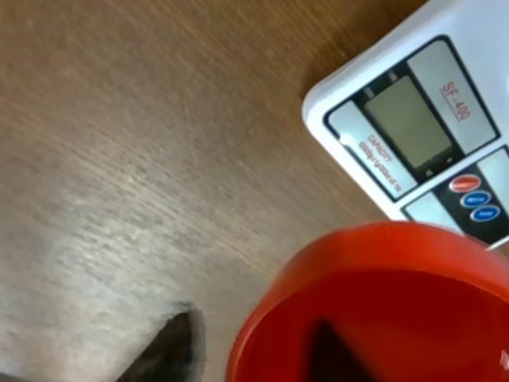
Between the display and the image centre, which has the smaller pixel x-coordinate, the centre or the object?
the centre

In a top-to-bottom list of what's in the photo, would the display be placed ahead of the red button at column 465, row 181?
yes

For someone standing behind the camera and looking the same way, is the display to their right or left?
right

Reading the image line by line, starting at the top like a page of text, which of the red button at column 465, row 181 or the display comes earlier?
the display

